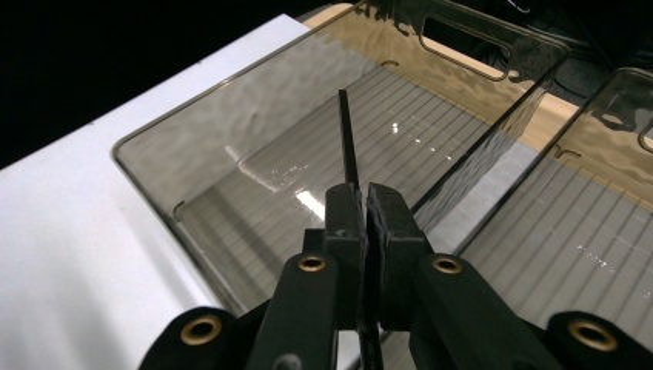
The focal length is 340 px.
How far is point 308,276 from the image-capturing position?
0.214 feet

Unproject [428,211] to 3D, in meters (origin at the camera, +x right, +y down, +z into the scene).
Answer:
(0.056, 0.015, 0.181)

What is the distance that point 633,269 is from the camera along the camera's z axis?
0.207 m

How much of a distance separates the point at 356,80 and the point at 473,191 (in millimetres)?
154

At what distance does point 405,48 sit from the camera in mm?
318

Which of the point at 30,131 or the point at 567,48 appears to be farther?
the point at 30,131

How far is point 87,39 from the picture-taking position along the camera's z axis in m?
0.348

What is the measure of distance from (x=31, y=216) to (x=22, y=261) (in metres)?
0.040

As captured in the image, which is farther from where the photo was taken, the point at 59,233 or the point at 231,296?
the point at 59,233

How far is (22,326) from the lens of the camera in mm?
223

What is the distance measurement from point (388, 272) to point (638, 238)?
23.8 cm

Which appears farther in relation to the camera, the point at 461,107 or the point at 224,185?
the point at 461,107

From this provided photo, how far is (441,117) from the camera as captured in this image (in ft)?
0.957

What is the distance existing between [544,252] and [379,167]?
126mm

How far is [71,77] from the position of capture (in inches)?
13.68

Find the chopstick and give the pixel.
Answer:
(347, 144)

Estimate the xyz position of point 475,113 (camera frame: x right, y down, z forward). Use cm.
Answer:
(13.0, -6.2, 29.1)

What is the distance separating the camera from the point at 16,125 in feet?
1.087
